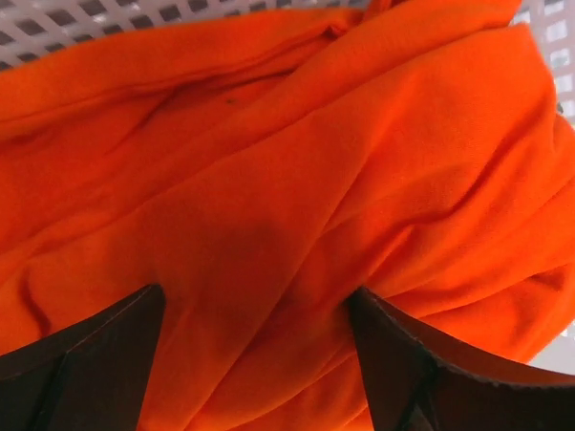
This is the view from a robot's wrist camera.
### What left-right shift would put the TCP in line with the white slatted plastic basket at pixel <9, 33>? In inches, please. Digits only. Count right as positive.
-2.9

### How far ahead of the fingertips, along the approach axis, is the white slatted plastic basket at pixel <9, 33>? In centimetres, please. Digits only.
4.3

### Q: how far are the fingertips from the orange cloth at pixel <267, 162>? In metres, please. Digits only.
0.052

